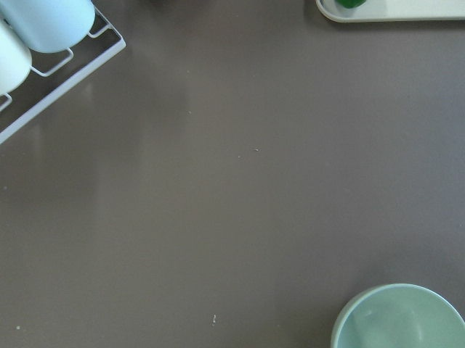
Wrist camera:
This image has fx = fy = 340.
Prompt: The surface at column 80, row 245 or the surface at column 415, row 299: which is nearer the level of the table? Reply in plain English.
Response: The surface at column 80, row 245 is lower.

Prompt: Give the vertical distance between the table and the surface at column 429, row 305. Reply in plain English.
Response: It's 29 mm up.

